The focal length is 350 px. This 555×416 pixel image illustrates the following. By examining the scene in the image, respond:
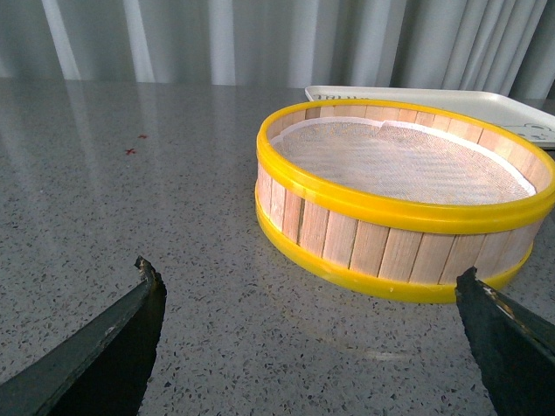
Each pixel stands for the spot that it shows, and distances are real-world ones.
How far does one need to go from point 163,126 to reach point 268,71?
1.062 ft

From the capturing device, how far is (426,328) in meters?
0.196

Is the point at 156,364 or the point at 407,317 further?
the point at 407,317

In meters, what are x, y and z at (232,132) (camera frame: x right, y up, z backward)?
(-0.058, 0.099, -0.458)

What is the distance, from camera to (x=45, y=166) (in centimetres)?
35.0

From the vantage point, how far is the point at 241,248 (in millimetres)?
249

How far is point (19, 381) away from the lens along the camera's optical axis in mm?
61

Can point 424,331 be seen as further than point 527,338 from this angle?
Yes

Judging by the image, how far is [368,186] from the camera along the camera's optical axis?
282 millimetres

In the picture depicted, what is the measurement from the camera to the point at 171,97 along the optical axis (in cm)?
61.4

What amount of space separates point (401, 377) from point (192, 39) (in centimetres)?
68.1

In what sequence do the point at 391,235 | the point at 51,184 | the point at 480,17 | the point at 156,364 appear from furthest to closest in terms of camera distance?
the point at 480,17 → the point at 51,184 → the point at 391,235 → the point at 156,364

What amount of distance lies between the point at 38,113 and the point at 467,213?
0.568 meters

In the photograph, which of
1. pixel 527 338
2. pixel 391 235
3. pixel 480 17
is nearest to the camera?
pixel 527 338

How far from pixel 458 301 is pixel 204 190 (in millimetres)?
254

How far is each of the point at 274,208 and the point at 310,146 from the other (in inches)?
4.74

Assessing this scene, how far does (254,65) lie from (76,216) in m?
0.525

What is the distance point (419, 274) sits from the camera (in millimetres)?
202

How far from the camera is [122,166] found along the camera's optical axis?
35.7 centimetres

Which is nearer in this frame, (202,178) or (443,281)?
(443,281)

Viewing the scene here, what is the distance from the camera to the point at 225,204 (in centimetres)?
30.0

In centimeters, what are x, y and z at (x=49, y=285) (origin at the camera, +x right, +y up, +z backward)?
(-14.0, -4.7, -21.0)

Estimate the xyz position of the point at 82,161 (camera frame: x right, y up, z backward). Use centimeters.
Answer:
(-20.4, 4.9, -36.3)
